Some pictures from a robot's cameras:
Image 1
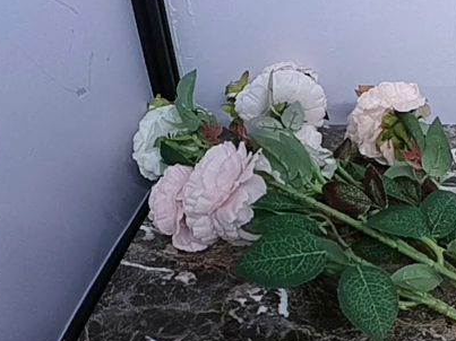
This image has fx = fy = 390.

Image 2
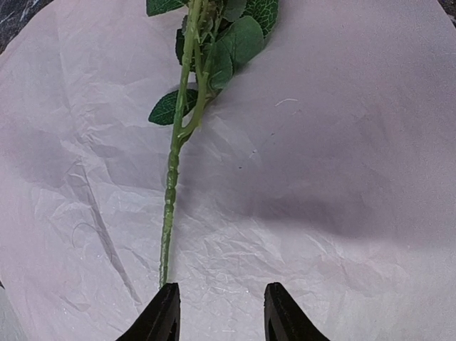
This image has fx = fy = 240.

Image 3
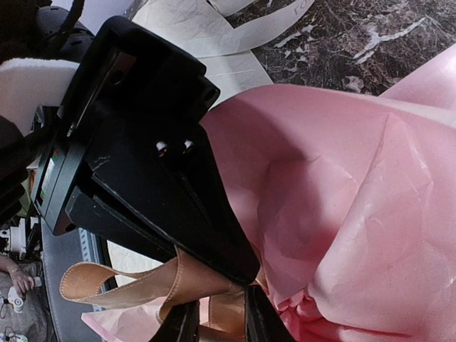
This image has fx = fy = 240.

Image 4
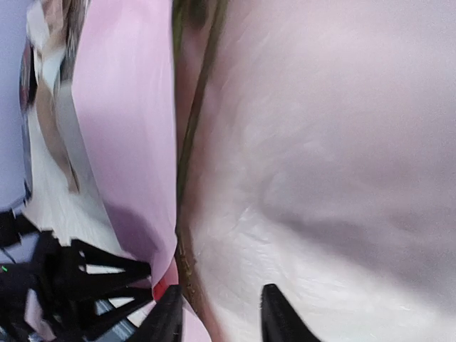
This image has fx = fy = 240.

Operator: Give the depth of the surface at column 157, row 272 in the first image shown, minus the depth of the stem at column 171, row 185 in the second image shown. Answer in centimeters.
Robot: 14.5 cm
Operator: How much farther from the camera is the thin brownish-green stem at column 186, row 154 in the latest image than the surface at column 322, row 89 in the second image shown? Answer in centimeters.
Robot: 4.3 cm
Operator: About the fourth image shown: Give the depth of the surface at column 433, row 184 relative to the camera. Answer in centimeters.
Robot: about 7.9 cm
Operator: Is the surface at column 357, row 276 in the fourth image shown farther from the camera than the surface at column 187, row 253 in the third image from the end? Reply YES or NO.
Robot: NO
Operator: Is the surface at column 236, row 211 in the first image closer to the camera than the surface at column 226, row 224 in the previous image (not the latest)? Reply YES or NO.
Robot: NO
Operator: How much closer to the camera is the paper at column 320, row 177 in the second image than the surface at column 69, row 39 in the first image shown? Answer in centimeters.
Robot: 19.7 cm
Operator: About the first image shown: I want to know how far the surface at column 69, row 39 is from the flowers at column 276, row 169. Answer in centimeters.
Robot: about 21.6 cm
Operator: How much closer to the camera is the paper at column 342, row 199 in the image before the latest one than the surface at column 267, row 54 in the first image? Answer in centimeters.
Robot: 35.7 cm
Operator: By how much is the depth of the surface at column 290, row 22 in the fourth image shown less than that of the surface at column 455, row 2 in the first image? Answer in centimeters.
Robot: 25.1 cm
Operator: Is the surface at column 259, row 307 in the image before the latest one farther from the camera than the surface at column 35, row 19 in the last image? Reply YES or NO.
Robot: NO
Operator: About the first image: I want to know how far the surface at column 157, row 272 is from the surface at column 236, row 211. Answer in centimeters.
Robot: about 8.2 cm
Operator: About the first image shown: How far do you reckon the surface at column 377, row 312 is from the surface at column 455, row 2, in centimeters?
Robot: about 36.2 cm
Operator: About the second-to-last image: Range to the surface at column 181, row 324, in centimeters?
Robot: about 6.5 cm
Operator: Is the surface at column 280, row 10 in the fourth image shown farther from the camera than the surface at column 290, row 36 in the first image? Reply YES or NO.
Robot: NO
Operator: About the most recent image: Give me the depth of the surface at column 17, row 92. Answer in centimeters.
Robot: about 51.3 cm
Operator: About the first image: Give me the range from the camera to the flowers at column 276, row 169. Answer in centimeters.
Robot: about 29.7 cm
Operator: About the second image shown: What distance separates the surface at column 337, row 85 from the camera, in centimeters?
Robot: about 11.3 cm
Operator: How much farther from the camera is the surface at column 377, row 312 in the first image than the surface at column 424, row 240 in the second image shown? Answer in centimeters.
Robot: 7.3 cm
